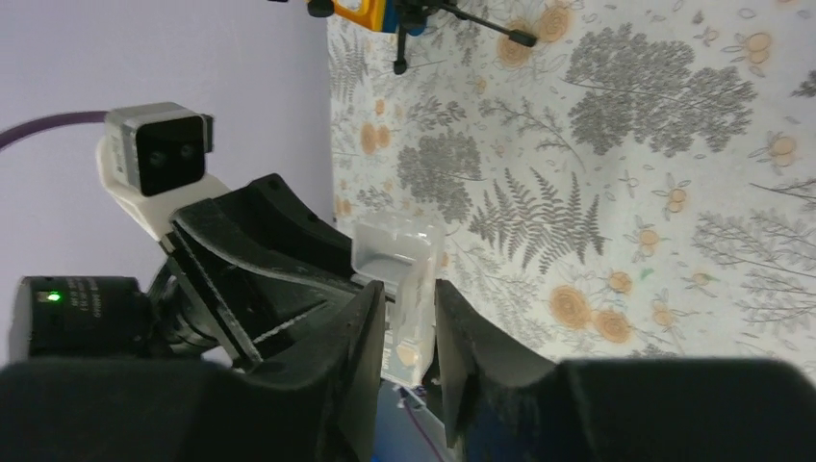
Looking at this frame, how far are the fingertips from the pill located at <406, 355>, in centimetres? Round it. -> 7cm
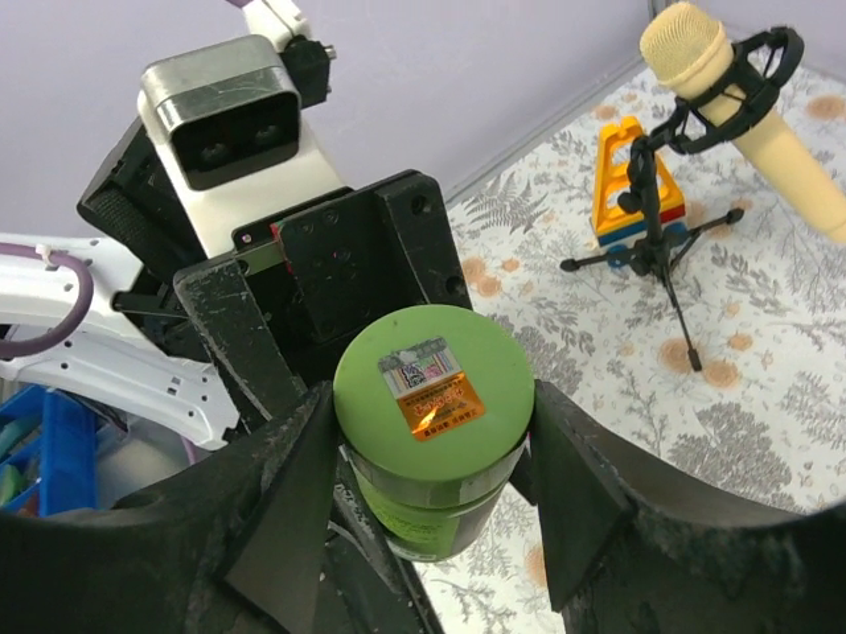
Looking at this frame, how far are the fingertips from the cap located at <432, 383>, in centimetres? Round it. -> 1cm
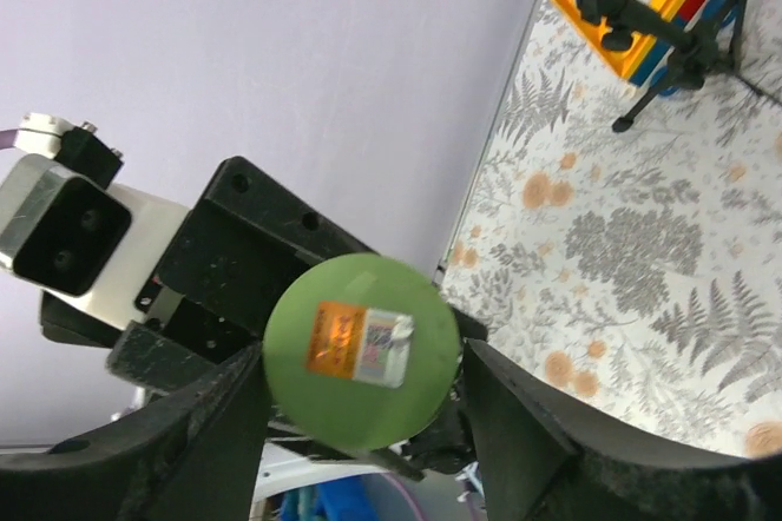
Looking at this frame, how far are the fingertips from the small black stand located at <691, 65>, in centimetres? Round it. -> 42cm
